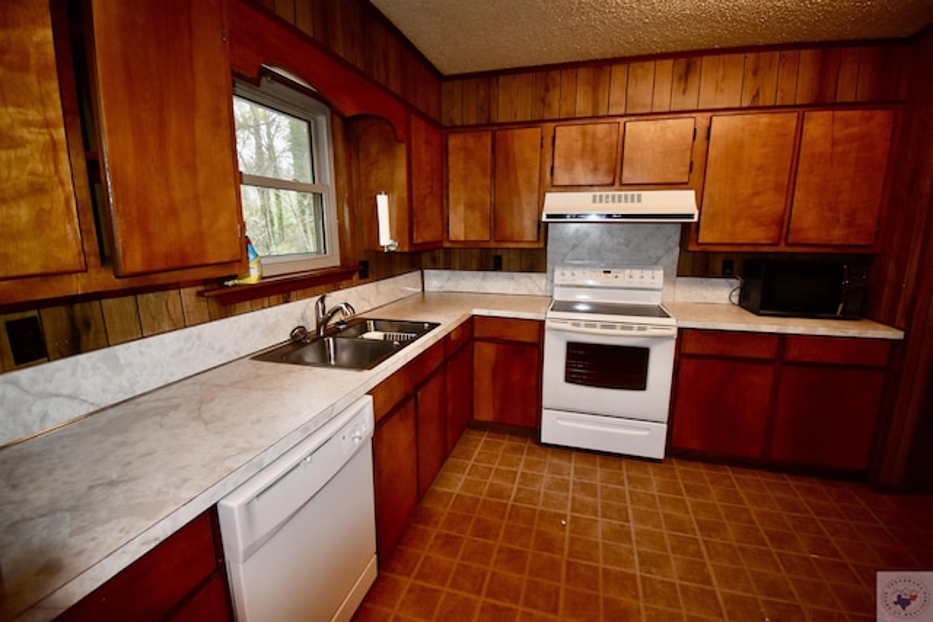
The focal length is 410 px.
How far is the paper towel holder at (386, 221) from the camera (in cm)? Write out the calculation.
Edge pixels: (379, 193), (390, 251)
Real size ≈ 29.0 cm
Apparent size = √((390 - 379)² + (251 - 193)²) = 59 px
Distance = focal length · real size / apparent size = 410 · 29.0 / 59 = 201.5 cm
